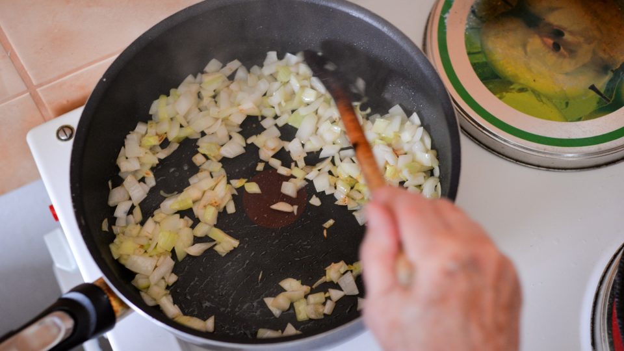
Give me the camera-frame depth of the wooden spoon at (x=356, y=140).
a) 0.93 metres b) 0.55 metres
b
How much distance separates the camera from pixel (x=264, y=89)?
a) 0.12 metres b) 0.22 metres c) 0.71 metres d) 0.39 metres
c
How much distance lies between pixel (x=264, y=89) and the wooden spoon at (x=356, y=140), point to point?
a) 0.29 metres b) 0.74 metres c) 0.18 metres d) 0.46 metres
c
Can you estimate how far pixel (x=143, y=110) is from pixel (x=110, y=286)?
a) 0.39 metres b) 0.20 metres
b
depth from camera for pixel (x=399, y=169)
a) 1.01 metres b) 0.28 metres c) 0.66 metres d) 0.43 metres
c
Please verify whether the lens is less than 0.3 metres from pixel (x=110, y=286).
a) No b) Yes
a
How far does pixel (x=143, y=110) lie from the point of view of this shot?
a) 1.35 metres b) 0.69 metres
b
